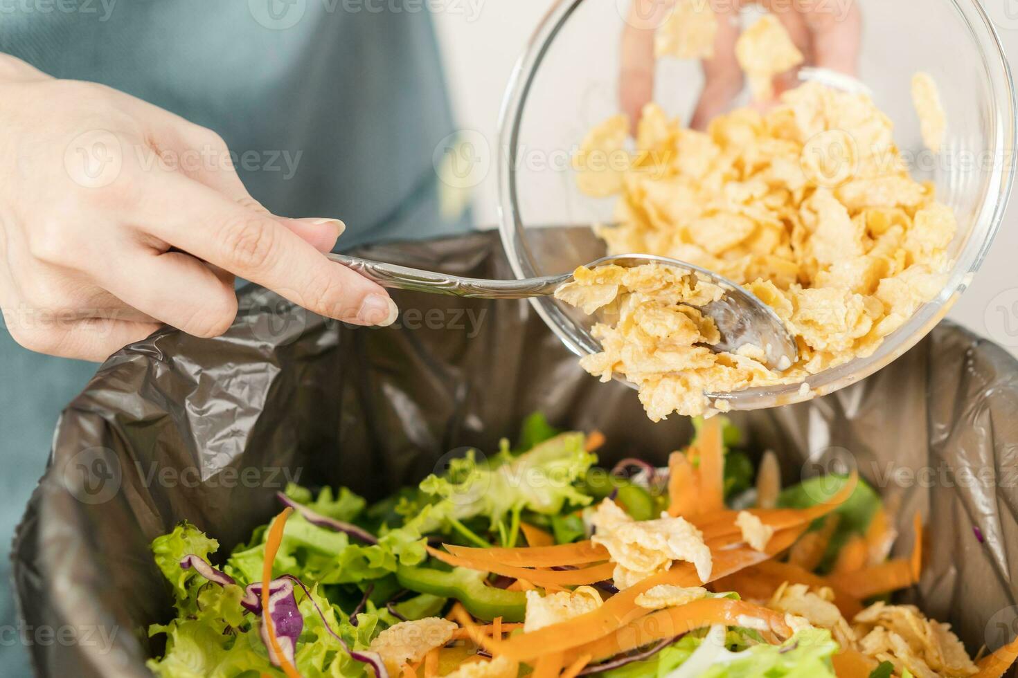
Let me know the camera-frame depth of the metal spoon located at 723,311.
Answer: 0.308 m, roughly.
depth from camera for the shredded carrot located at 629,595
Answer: It's about 0.302 m away.
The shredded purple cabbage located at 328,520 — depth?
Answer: 0.346 m, roughly.
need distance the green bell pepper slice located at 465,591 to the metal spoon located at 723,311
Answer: They're about 0.117 m apart.
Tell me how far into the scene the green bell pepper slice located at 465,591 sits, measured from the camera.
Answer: Somewhere near 0.324 m.
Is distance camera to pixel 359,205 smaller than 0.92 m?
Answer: Yes.
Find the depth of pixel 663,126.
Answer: It's 0.387 m away.
